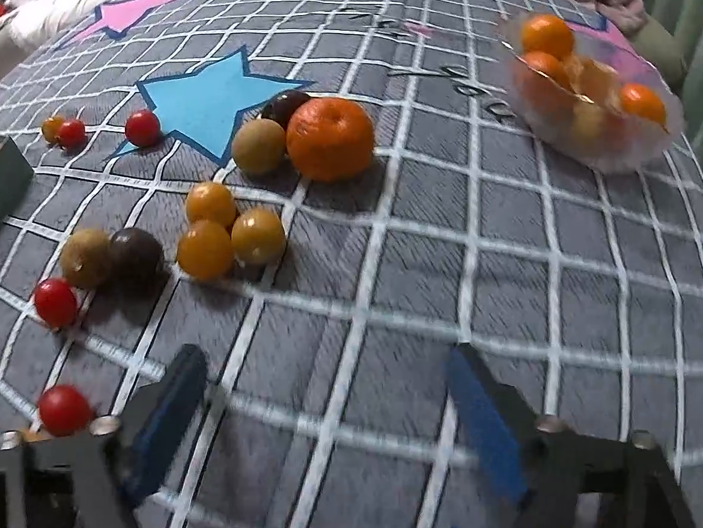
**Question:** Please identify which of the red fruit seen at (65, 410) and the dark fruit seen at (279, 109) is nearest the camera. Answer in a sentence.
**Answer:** That would be the red fruit.

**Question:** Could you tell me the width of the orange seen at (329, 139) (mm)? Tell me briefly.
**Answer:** About 37 mm across.

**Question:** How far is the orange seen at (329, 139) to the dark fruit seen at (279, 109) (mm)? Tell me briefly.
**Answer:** About 39 mm apart.

